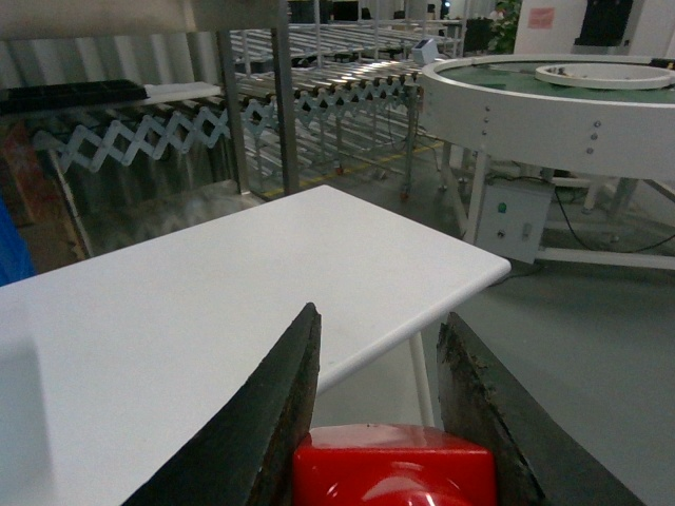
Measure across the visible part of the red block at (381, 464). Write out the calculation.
True size ≈ 3.2 cm
Endpoints: (293, 464), (494, 464)
Size in pixels = 494 − 293 = 201 px
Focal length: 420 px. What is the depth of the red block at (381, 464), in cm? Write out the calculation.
Depth = focal length × true size / size in pixels = 420 × 3.2 / 201 = 6.7 cm
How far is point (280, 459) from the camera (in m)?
0.06
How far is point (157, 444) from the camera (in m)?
0.40
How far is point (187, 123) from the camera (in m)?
1.66
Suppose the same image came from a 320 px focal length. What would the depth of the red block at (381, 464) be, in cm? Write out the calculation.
Depth = focal length × true size / size in pixels = 320 × 3.2 / 201 = 5.1 cm
